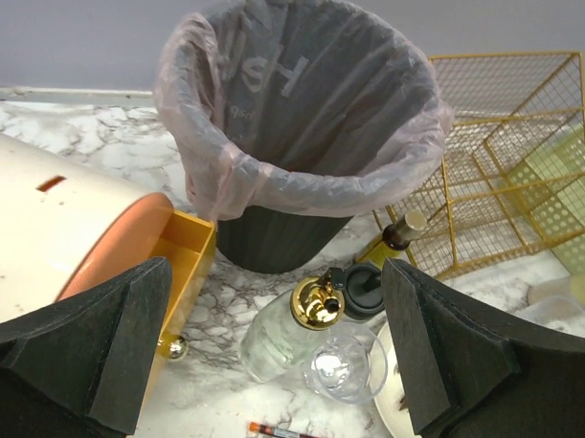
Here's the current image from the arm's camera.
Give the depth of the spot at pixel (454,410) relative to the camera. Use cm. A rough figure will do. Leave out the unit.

8

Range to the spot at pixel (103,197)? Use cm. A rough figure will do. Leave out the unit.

27

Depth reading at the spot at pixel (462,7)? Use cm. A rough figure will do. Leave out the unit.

55

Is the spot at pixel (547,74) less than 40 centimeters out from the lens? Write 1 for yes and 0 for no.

0

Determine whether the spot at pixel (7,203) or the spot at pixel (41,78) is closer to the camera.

spot at pixel (7,203)

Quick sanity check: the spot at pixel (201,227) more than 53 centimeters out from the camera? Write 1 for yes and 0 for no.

0

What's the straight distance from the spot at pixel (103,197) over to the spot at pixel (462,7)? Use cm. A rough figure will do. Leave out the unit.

57

